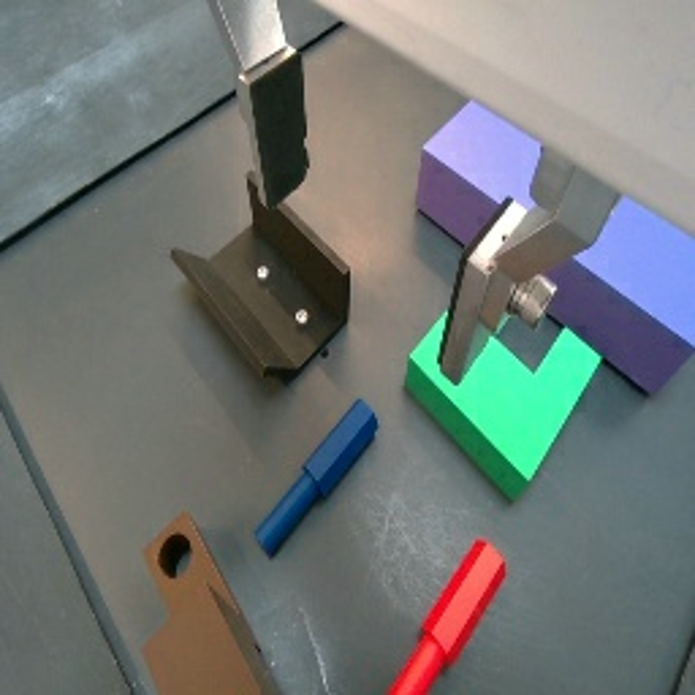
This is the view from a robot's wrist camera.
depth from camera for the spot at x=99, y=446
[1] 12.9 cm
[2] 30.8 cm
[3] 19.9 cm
2
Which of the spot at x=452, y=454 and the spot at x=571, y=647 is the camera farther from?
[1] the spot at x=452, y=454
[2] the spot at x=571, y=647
1
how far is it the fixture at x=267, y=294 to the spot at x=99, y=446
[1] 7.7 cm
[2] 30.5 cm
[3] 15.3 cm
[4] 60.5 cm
3
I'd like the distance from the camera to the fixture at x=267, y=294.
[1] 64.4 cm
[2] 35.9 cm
2
